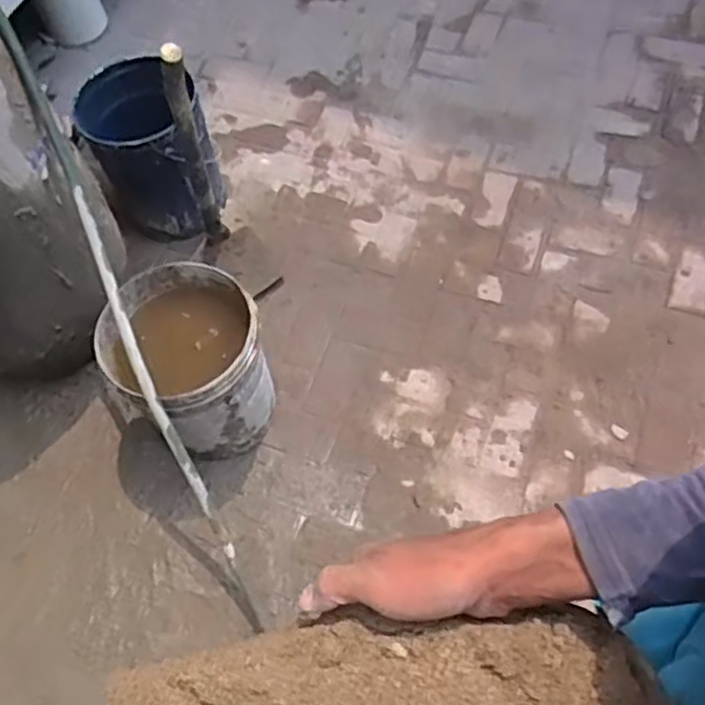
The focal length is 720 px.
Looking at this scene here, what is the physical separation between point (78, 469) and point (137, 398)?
47.0 cm

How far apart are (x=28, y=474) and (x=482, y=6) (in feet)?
7.132

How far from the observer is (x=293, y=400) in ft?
5.861

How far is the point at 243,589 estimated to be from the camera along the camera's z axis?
1523mm

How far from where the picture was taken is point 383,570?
0.442m

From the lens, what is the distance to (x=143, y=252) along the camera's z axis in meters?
2.130

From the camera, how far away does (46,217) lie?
141.0cm

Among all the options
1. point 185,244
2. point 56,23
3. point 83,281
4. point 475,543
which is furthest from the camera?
point 56,23

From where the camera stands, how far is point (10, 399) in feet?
6.520

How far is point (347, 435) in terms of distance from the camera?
1729 mm

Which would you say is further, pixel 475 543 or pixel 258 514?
pixel 258 514

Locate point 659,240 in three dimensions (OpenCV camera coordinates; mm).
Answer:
(819, -299, 1915)

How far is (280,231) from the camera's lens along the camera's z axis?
6.816ft

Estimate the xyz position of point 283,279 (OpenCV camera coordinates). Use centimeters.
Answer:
(-19.1, -20.1, 198.0)

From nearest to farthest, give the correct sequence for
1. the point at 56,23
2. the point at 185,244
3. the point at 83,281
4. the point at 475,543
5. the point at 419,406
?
the point at 475,543, the point at 83,281, the point at 419,406, the point at 185,244, the point at 56,23

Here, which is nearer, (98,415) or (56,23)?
(98,415)

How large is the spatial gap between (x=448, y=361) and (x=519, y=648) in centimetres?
136.6

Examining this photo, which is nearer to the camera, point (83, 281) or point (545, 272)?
point (83, 281)

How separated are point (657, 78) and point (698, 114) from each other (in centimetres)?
18.4

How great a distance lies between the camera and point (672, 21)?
2.365 meters

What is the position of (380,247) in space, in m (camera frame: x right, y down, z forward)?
(0.080, -0.296, 2.017)

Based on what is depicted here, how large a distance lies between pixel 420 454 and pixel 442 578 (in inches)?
49.32

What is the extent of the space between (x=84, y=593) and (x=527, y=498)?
3.299ft
